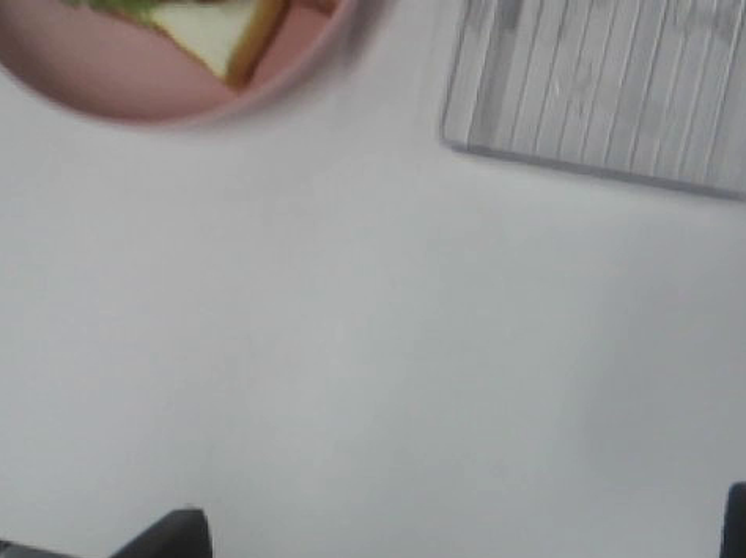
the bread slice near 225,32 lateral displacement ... 3.7 in to the left
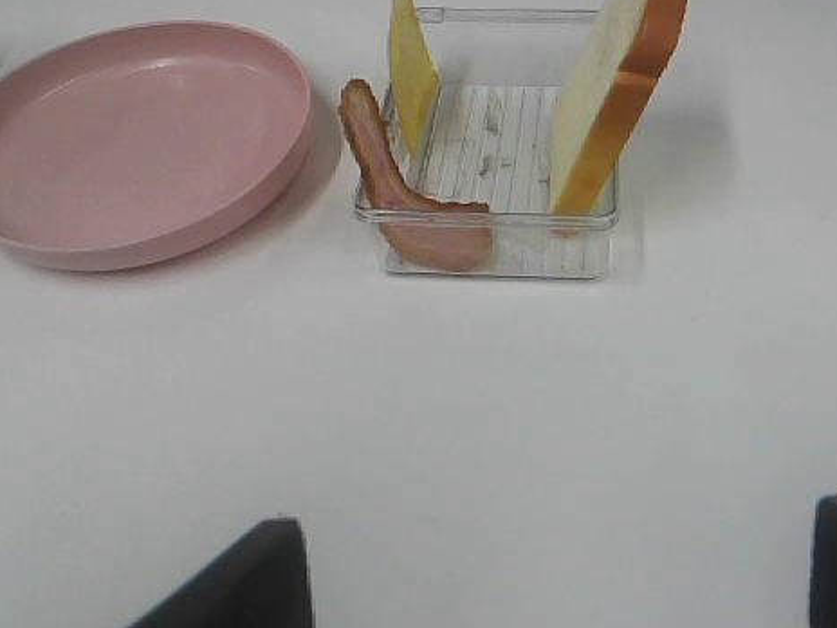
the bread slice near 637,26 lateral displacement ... 1.9 in to the right
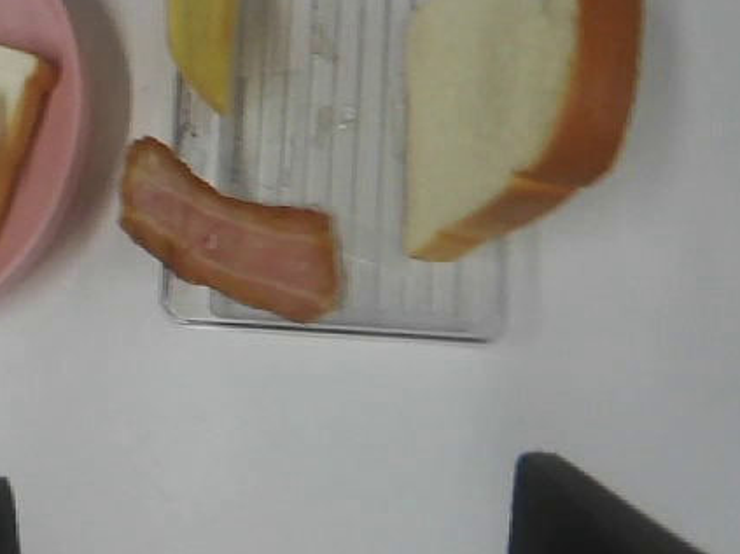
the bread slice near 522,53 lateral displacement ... 3.5 in to the right
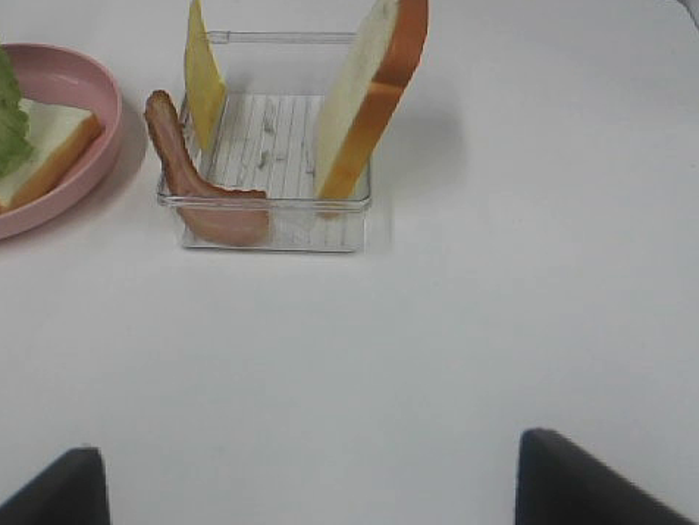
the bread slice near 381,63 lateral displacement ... 2.0 in to the right
